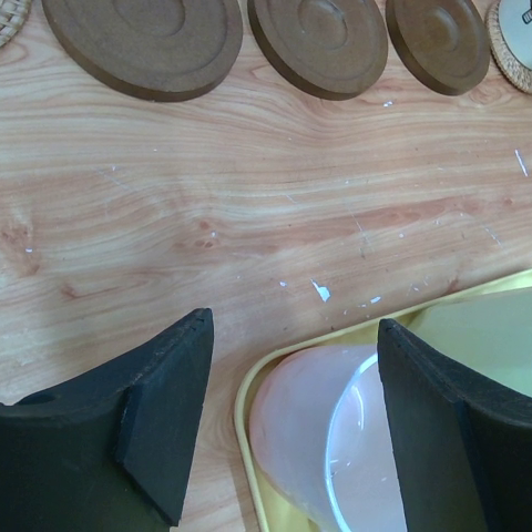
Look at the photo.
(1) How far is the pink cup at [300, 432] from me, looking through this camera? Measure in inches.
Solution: approximately 7.0 inches
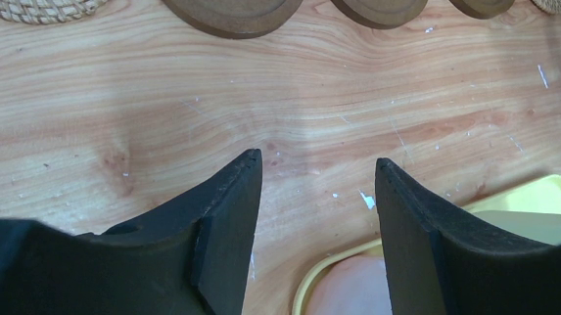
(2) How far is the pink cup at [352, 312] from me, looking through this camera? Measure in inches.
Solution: approximately 7.7 inches
